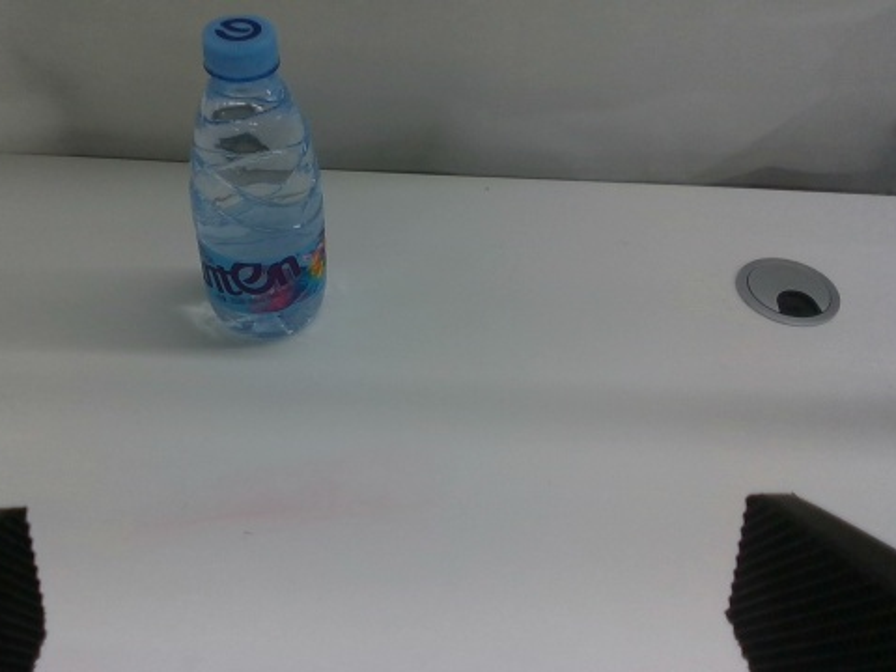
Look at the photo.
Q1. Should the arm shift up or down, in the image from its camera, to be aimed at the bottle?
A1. Up

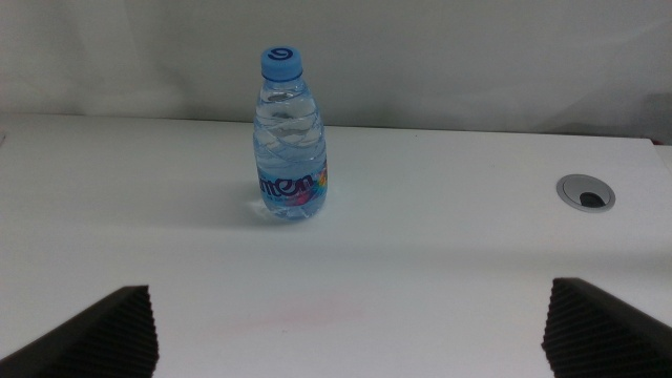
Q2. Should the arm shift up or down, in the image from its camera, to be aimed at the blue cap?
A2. Up

